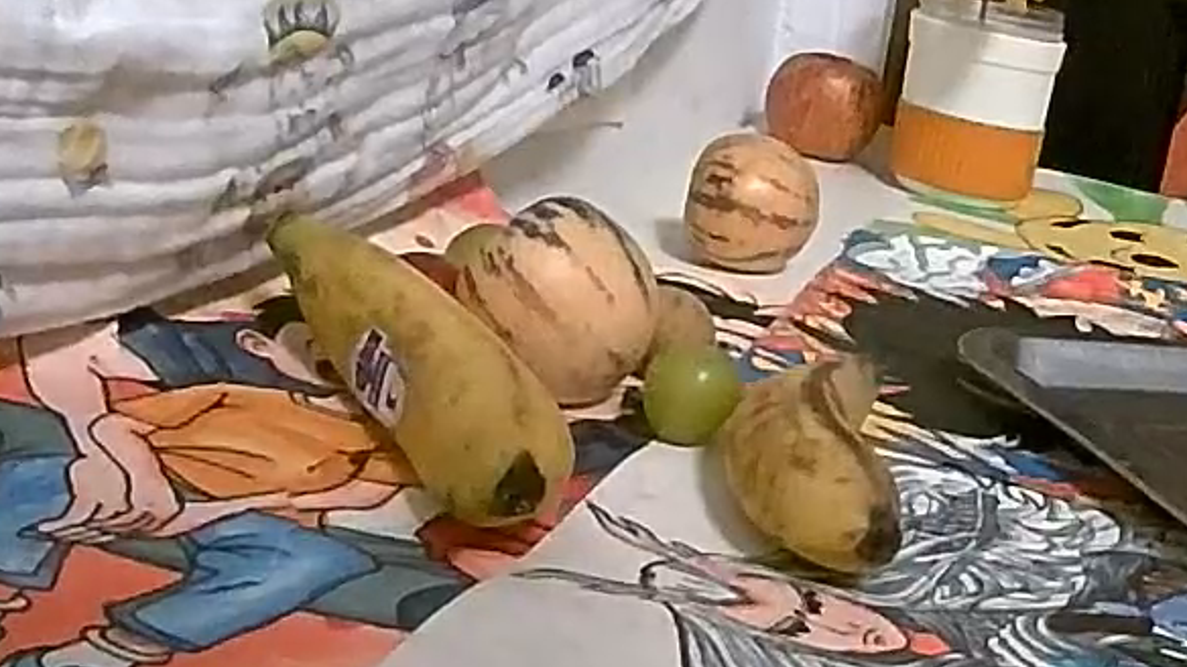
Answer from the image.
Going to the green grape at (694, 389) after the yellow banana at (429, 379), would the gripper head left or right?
right
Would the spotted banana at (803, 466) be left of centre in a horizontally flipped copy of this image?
yes
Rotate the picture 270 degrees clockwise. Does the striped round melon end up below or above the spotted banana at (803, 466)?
below
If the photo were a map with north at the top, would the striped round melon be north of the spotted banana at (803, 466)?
yes
